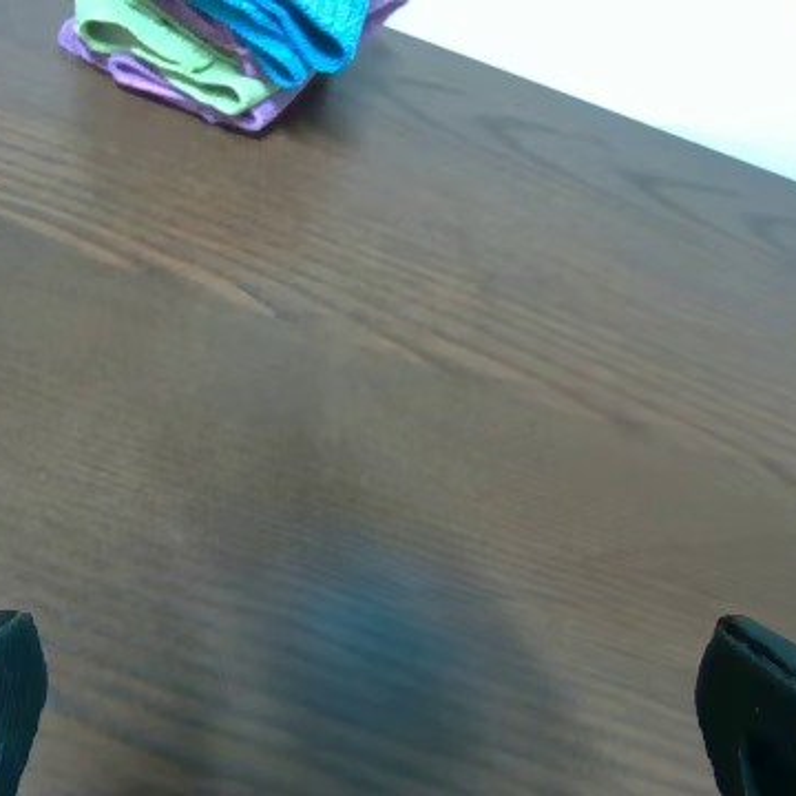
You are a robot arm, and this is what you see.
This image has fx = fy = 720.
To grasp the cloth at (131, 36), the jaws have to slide left.
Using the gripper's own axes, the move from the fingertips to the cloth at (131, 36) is 12.0 cm left, 7.8 cm up and 33.6 cm forward.
